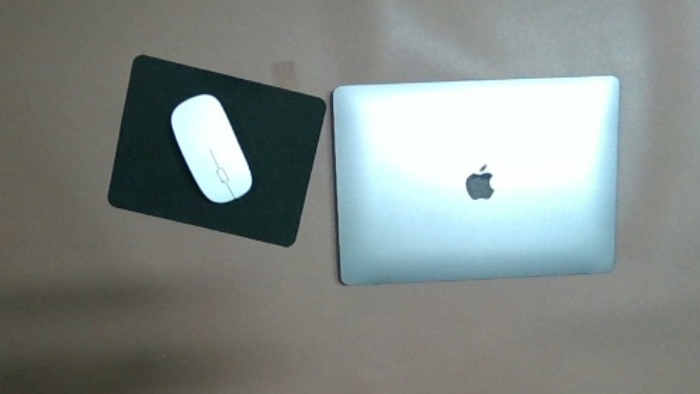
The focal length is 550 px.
From this photo, how wide is the silver-grey laptop?
A. 35 cm
B. 21 cm
B.
How big is the silver-grey laptop along its longest side?
A. 87 cm
B. 30 cm
C. 51 cm
B.
At what distance from the camera does the silver-grey laptop appear?
A. 247 cm
B. 58 cm
C. 120 cm
D. 28 cm
B.
